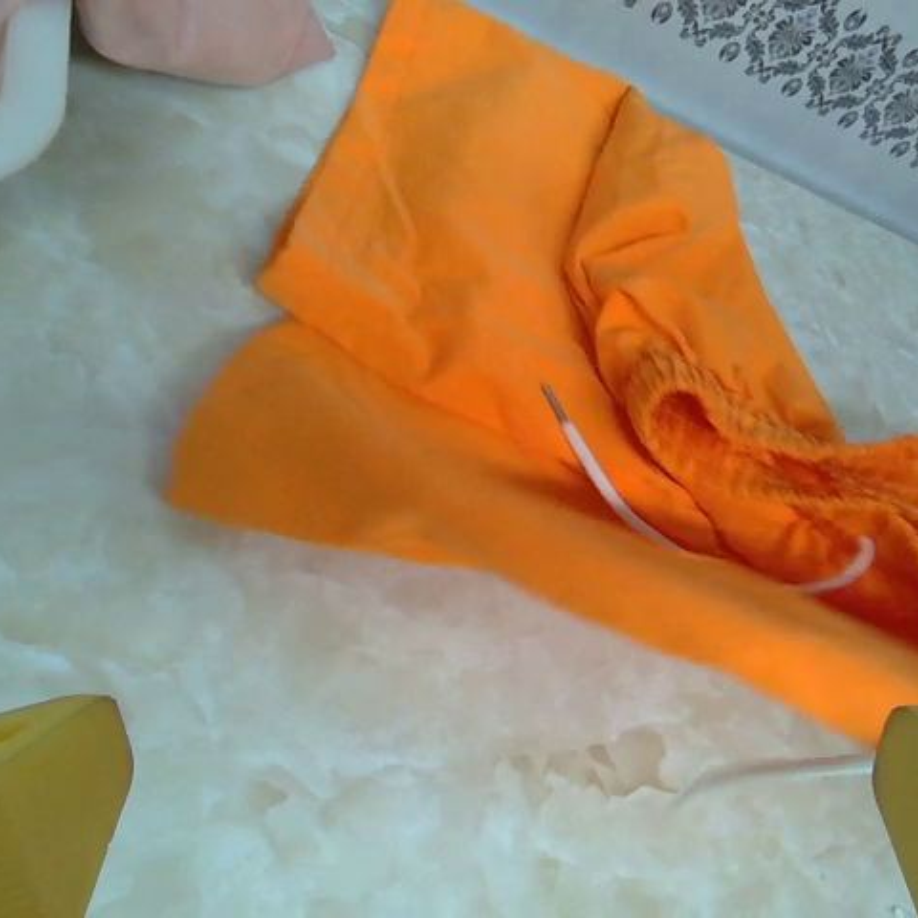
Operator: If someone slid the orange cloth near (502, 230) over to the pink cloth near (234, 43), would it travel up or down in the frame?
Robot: up
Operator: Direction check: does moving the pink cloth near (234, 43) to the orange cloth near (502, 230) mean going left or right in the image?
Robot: right
